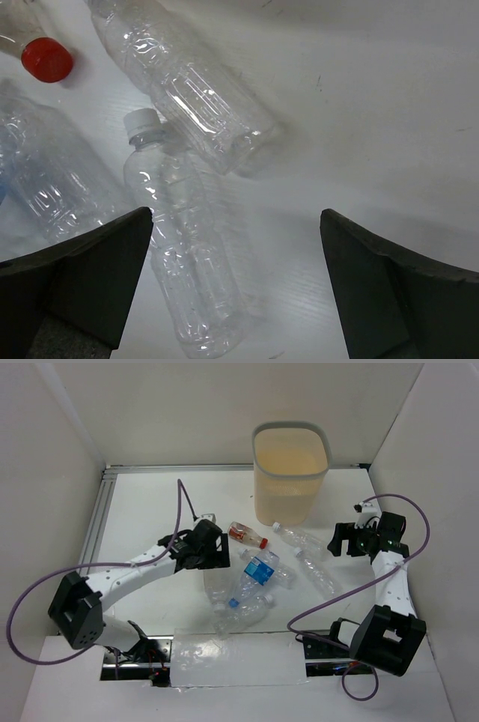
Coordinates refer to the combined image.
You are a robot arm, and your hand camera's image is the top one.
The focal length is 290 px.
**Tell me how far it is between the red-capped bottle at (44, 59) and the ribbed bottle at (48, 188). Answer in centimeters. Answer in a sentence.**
The estimated distance from the ribbed bottle at (48, 188) to the red-capped bottle at (44, 59) is 12.5 centimeters.

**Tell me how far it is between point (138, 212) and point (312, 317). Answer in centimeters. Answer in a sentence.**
The estimated distance from point (312, 317) to point (138, 212) is 20.3 centimeters.

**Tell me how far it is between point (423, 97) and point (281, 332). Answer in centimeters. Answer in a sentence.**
The estimated distance from point (281, 332) to point (423, 97) is 24.1 centimeters.

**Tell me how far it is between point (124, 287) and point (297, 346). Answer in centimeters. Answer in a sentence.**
The estimated distance from point (297, 346) to point (124, 287) is 21.2 centimeters.

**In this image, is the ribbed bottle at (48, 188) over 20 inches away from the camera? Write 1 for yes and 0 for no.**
0

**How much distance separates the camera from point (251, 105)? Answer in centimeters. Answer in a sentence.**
The camera is separated from point (251, 105) by 26.2 centimeters.

